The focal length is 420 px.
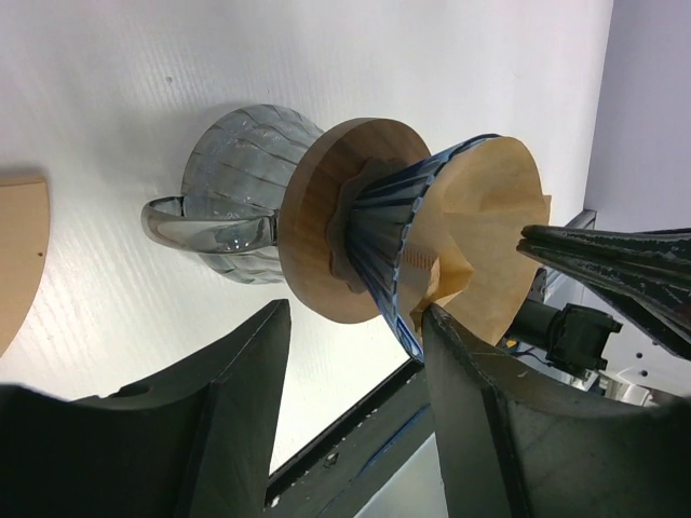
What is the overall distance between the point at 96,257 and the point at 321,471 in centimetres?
29.7

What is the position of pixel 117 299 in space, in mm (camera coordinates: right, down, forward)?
(-130, 22, 233)

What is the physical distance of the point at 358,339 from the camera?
15.58 inches

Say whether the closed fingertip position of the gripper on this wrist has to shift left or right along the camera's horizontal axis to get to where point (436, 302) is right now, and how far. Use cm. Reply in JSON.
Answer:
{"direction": "right", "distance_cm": 2.7}

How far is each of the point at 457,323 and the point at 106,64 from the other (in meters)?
0.200

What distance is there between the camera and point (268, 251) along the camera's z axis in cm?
20.2

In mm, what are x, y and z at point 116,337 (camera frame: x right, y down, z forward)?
(-134, 44, 238)

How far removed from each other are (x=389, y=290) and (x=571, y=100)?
57.5 centimetres

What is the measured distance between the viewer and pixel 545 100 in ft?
1.724

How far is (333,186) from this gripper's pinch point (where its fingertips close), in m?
0.058

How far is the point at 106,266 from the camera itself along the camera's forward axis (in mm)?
224

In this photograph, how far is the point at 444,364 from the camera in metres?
0.113

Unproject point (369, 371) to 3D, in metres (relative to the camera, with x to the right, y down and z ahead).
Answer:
(0.019, 0.112, 0.422)

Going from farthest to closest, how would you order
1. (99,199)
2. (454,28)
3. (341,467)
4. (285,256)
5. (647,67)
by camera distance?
(647,67) → (341,467) → (454,28) → (99,199) → (285,256)

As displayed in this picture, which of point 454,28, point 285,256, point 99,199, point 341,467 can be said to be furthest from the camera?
point 341,467

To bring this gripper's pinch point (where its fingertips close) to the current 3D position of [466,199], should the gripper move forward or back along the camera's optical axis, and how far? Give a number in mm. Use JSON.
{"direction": "forward", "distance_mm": 19}

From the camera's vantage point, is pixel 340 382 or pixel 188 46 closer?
pixel 188 46

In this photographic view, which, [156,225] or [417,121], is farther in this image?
[417,121]

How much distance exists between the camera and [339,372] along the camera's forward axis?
15.30 inches

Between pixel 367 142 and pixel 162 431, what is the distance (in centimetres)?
15.3

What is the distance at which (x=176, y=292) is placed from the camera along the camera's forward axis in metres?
0.256

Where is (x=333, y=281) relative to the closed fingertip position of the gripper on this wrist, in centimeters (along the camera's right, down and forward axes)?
(-0.9, -1.0, 4.1)

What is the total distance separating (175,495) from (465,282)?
0.347 feet

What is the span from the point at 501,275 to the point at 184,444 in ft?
0.522

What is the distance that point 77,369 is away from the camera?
22.8 centimetres

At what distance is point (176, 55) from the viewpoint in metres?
0.219

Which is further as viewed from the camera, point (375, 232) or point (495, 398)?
point (375, 232)
